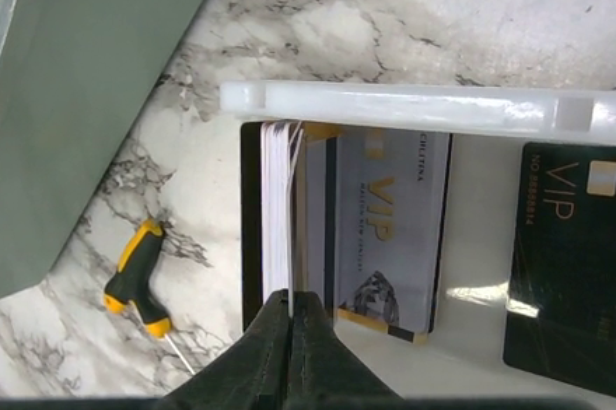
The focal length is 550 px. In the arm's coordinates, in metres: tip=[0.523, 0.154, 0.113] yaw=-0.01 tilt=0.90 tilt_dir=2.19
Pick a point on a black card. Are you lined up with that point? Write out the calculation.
Black card: at (606, 213)
Spot straight below the gripper: (442, 244)
Error right in the picture ≈ 0.059 m
Error up in the picture ≈ 0.018 m
Picture right, in the arm's axes = (cos(yaw), sin(yaw)) = (cos(-0.01), sin(-0.01)) = (1.000, -0.010)
Picture up, in the arm's axes = (-sin(yaw), cos(yaw)) = (0.010, 1.000)
Move = error right · picture right + error up · picture up = 0.059 · (1.000, -0.010) + 0.018 · (0.010, 1.000) = (0.059, 0.017) m
Target = tip + move = (0.523, 0.154) + (0.059, 0.017) = (0.582, 0.171) m
Distance to move = √(0.059² + 0.017²) = 0.061 m
Lined up (within 0.02 m)? 0.061 ≥ 0.02, so no
